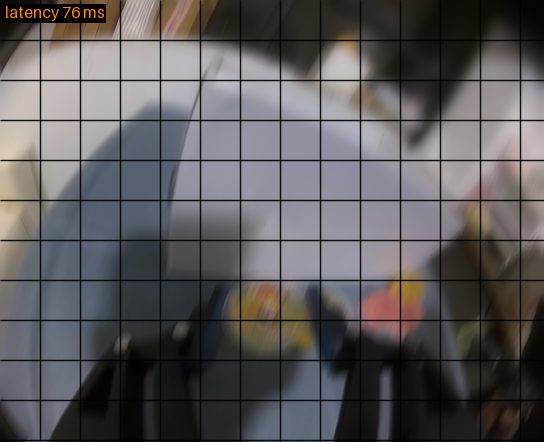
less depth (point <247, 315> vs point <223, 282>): point <247, 315>
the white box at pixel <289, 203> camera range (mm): 93
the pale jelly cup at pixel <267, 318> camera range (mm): 106
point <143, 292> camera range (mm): 111
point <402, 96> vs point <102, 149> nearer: point <102, 149>
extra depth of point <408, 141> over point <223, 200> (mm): 609
